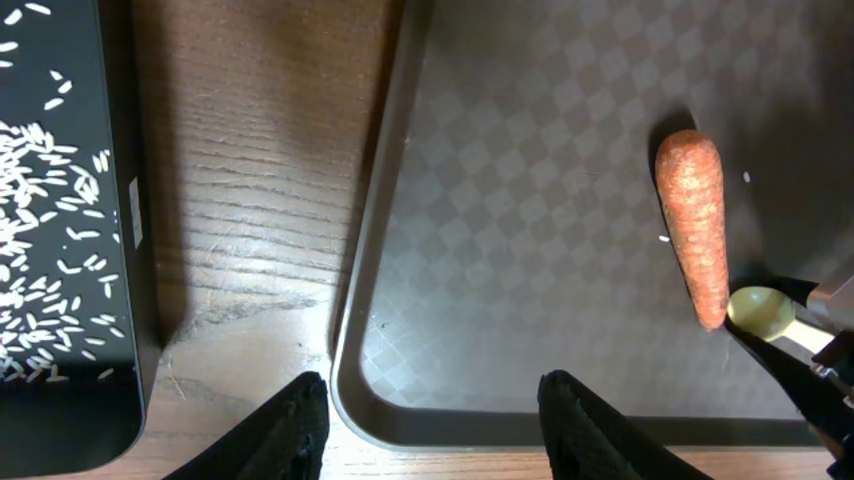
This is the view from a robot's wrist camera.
Input: For someone facing the lens head-on, which arm, left or right, could reach the carrot at (689, 175) without crossing their body?
Options: left | right
Output: left
Input: Which side edge of the image is the carrot at (689, 175) close to, right or left?
Options: left | right
Output: right
